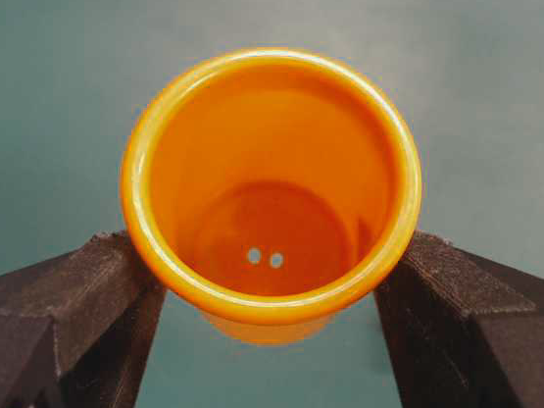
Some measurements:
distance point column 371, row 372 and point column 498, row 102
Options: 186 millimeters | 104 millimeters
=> 186 millimeters
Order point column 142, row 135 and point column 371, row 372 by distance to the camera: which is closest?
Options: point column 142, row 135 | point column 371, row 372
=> point column 142, row 135
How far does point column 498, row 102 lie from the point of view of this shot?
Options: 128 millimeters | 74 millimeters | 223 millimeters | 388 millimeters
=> 388 millimeters
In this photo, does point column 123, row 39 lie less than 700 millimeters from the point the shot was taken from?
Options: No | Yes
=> Yes
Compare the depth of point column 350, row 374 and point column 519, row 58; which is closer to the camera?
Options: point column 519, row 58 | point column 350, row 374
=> point column 350, row 374
